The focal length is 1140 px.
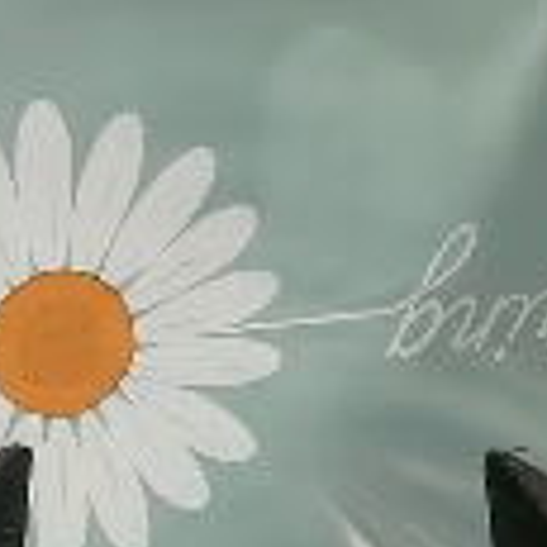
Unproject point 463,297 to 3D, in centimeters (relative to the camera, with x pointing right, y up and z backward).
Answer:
(5.5, -0.7, -32.8)

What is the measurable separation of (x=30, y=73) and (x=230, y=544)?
0.14m

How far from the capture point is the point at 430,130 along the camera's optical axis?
0.31 m

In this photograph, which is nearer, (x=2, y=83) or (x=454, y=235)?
(x=2, y=83)

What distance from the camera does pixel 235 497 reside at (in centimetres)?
30.9

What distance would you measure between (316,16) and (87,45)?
0.198 feet

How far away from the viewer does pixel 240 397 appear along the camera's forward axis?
1.001 feet

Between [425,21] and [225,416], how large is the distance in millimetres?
118

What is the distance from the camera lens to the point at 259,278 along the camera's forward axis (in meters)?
0.30

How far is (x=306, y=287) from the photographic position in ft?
1.01

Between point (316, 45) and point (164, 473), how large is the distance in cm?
11.8

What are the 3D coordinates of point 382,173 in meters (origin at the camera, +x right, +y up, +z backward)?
(0.030, 0.027, -0.311)

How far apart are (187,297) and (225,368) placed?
23mm

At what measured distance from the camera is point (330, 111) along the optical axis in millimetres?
301

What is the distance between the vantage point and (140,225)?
0.28 meters

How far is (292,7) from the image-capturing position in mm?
292

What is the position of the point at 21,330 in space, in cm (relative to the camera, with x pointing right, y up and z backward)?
(-6.1, -1.4, -27.7)

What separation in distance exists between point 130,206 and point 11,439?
0.07 meters

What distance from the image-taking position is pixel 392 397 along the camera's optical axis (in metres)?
0.33

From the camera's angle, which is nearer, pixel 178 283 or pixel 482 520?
pixel 178 283
